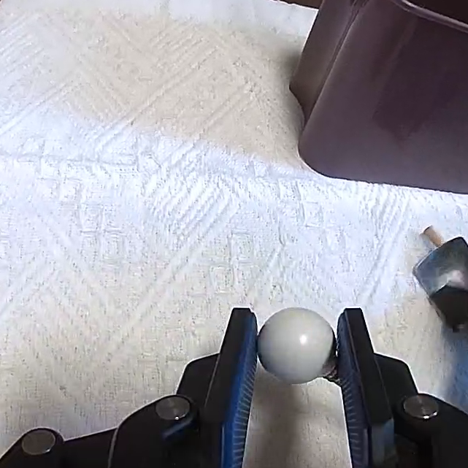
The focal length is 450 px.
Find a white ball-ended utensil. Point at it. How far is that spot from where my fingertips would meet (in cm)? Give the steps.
Where the fingertips would meet: at (298, 323), depth ≈ 13.1 cm
White ball-ended utensil: at (296, 345), depth ≈ 11.0 cm
Ahead = object depth − fingertip depth = 11.0 − 13.1 = -2.1 cm
Right of the fingertips ≈ -0.1 cm
Down from the fingertips ≈ 0.0 cm
Straight-line distance = √(ahead² + right² + down²) = √((-2.1)² + (-0.1)² + 0.0²) = 2.1 cm
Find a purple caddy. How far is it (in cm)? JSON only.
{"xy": [447, 104], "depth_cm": 19.8}
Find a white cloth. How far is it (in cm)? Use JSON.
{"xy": [97, 177], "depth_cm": 18.9}
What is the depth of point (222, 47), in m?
0.27
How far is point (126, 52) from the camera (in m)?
0.24
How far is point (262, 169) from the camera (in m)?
0.22
